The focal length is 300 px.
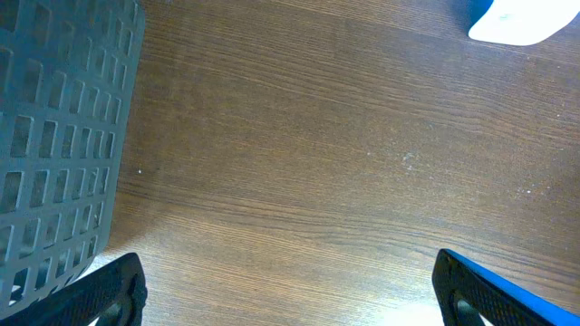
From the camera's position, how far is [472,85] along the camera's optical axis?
1.190 feet

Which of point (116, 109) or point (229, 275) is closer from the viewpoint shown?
point (116, 109)

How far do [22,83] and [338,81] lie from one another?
0.955ft

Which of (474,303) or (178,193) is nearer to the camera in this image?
(474,303)

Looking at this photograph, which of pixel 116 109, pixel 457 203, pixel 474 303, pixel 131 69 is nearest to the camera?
pixel 474 303

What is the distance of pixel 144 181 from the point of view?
0.352 metres

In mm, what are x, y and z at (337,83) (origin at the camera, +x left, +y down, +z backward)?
(-57, -98, -359)

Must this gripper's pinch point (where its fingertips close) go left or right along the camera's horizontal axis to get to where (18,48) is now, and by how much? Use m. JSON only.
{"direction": "left", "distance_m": 0.158}

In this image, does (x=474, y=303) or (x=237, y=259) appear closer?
(x=474, y=303)

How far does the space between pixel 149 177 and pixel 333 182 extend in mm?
222

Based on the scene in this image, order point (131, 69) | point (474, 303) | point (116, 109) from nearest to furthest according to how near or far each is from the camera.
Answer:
point (474, 303), point (116, 109), point (131, 69)

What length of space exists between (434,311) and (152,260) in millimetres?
349

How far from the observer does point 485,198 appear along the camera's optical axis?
14.23 inches

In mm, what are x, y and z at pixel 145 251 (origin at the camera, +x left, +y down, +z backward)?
(175, 105, -352)

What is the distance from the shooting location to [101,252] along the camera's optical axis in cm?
35.1

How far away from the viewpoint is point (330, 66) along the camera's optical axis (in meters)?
0.359

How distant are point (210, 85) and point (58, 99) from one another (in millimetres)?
166

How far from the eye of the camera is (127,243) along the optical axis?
35.1 cm

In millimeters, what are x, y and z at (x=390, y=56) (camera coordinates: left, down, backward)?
(-122, -132, -361)

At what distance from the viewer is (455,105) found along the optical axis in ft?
1.187

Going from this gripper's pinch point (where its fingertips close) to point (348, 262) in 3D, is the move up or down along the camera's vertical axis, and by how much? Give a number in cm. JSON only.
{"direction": "down", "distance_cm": 8.6}

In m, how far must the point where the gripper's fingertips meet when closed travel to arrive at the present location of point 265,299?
0.292

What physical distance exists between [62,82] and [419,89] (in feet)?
1.178

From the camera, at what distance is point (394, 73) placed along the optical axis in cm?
36.1

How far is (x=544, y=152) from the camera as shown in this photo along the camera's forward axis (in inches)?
14.32

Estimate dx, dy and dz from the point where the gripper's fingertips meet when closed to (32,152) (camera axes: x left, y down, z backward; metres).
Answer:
(0.173, -0.041, -0.100)

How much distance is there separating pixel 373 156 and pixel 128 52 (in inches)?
11.92
